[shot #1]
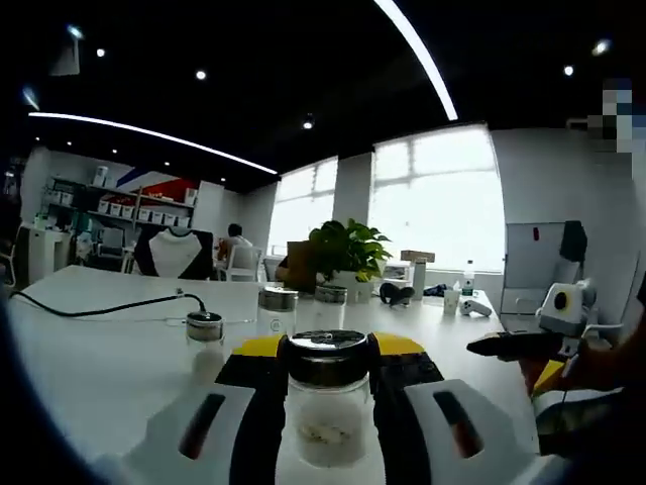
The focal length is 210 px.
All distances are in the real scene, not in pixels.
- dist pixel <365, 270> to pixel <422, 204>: 69.5 in
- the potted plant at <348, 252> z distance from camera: 36.5 in
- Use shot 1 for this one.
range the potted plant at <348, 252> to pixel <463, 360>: 26.8 in
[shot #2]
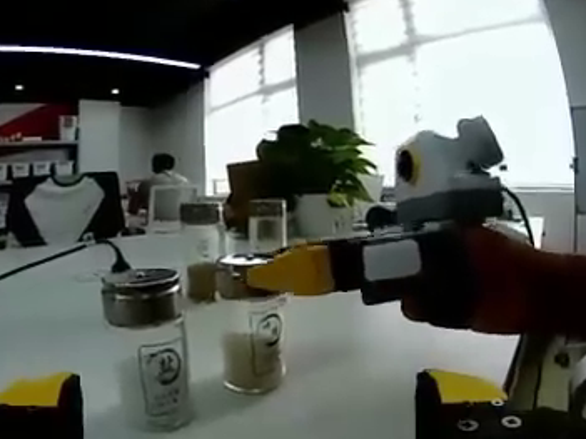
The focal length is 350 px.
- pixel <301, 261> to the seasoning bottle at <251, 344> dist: 2.7 in
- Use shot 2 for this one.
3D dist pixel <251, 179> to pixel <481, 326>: 40.5 in
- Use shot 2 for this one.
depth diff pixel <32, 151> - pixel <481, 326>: 143.2 in
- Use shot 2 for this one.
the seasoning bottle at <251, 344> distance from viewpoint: 8.3 in
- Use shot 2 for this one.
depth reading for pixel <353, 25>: 109.4 in
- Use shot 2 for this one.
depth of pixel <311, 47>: 121.0 in
